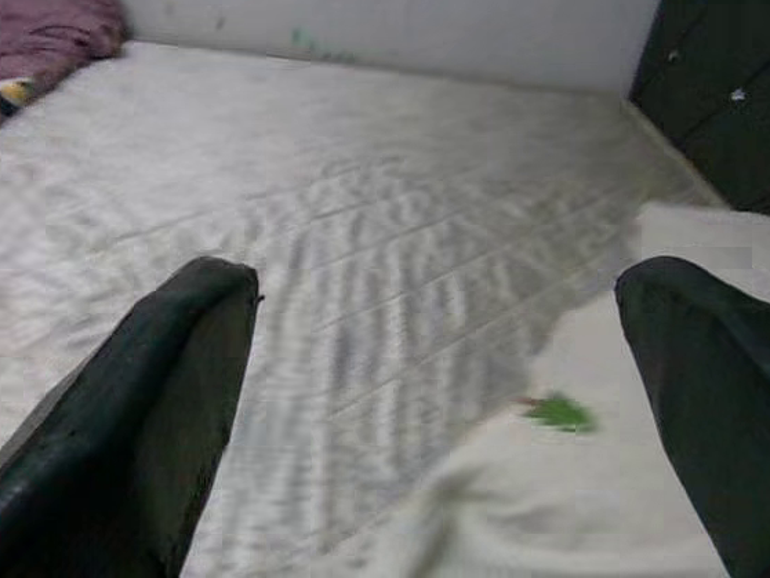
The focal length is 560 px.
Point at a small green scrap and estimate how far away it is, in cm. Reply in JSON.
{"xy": [558, 410], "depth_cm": 38.5}
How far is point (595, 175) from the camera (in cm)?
98.8
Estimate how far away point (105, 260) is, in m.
0.665
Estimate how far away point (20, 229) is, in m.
0.696
